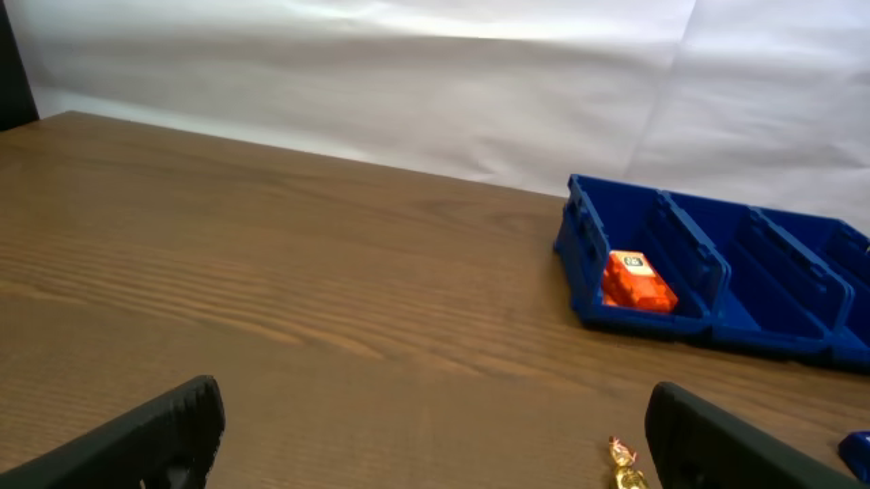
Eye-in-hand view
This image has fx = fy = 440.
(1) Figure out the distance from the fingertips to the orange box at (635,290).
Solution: 0.325 m
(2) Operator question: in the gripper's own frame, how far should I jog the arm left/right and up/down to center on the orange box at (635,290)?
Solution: 0.161 m right and 0.124 m down
